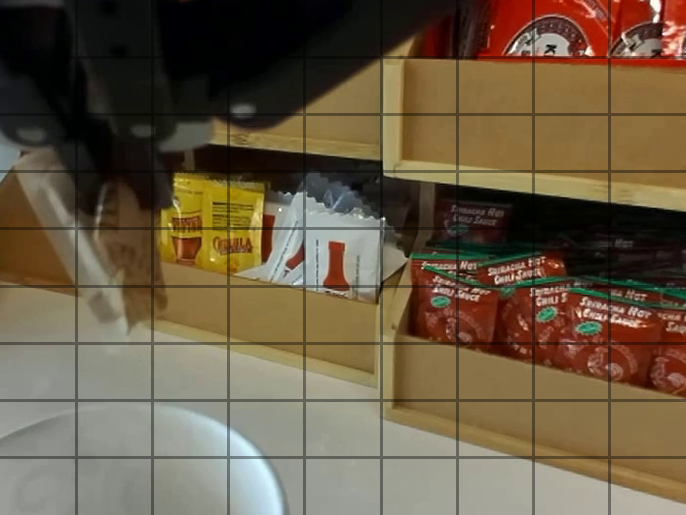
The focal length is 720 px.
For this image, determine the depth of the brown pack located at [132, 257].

About 0.158 m.

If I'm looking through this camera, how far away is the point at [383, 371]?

0.369 m.

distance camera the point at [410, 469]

0.345 m or so.

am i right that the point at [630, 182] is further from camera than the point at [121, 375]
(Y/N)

N.

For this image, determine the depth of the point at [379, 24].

0.100 m, roughly.

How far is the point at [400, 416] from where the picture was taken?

Roughly 0.375 m from the viewpoint.

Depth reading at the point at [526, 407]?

The point at [526, 407] sits about 0.350 m away.

